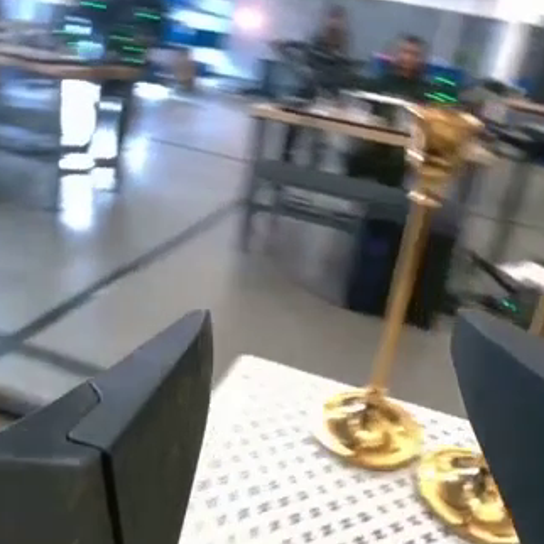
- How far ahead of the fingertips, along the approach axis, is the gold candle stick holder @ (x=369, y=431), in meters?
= 0.169
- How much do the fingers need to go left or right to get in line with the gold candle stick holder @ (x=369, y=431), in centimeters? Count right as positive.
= 3.4
